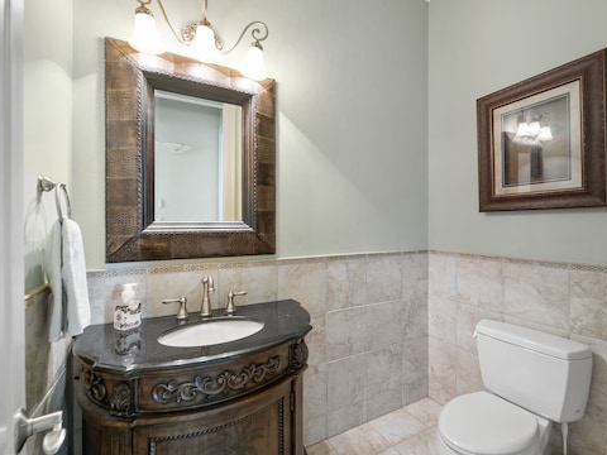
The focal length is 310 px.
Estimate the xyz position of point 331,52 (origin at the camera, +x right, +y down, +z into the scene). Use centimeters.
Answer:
(18, -103, 182)

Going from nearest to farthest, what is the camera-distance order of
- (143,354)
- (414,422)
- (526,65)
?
1. (143,354)
2. (526,65)
3. (414,422)

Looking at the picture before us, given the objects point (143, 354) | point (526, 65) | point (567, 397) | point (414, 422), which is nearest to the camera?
point (143, 354)

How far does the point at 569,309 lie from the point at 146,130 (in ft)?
6.89

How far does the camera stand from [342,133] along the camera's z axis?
185cm

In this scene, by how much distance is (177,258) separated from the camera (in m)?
1.46

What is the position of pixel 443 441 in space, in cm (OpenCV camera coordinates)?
(58, 89, 125)

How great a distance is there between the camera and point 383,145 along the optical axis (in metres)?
1.99

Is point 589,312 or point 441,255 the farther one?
point 441,255

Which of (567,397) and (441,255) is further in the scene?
(441,255)

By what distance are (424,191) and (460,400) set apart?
1285 millimetres

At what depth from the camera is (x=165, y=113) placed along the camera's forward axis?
1.46 meters

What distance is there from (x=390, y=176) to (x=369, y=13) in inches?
40.4

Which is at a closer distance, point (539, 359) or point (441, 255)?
point (539, 359)

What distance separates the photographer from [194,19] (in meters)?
1.49

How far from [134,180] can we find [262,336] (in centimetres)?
85

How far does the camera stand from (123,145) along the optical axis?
4.51 ft

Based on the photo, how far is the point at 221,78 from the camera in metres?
1.53

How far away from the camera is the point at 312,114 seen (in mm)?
1764

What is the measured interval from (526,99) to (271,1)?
56.6 inches

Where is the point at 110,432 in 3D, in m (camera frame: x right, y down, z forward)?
(-0.56, 0.61, 0.98)

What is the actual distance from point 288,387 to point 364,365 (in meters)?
0.90

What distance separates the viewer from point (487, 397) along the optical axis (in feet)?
4.82
